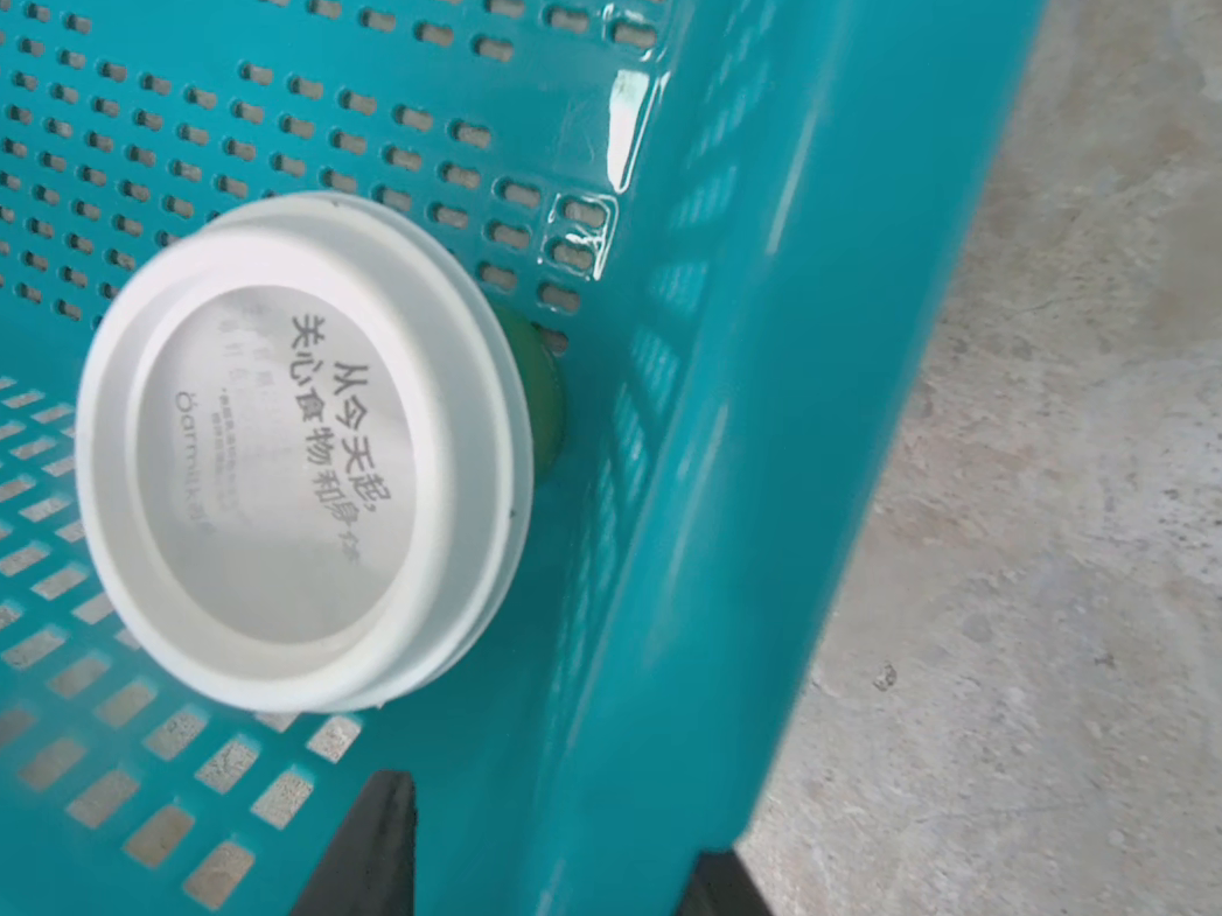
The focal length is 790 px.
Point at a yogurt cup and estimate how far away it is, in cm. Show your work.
Location: (306, 427)
Endpoints: (80, 387), (527, 522)
Size in pixels = √((527 − 80)² + (522 − 387)²) = 467 px
Actual size ≈ 7.1 cm
Distance = focal length × actual size ÷ size in pixels = 790 × 7.1 ÷ 467 = 12.0 cm
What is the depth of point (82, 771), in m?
0.120
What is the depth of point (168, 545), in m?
0.123
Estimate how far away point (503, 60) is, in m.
0.183
